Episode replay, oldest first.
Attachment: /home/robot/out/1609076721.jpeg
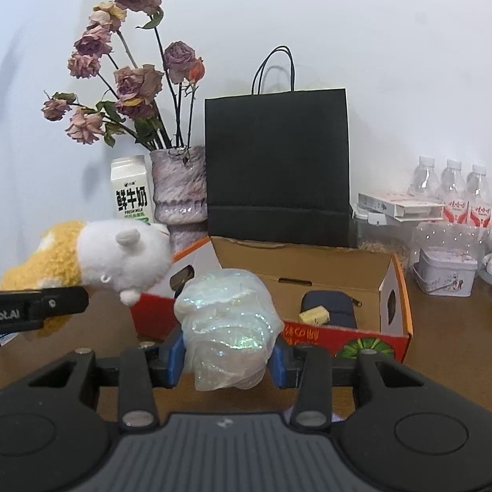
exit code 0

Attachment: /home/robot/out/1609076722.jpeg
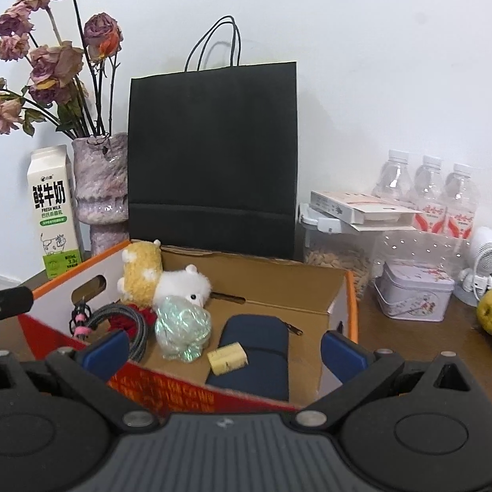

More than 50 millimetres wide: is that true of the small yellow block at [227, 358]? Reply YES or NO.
NO.
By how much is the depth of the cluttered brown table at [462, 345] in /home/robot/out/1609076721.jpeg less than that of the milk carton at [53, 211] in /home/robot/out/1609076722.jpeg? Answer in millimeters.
149
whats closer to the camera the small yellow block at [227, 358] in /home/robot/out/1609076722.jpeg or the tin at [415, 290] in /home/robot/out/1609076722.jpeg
small yellow block
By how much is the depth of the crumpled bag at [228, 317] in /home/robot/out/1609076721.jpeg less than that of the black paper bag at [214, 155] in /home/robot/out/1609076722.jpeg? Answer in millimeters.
249
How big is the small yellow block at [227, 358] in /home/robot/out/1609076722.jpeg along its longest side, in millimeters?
33
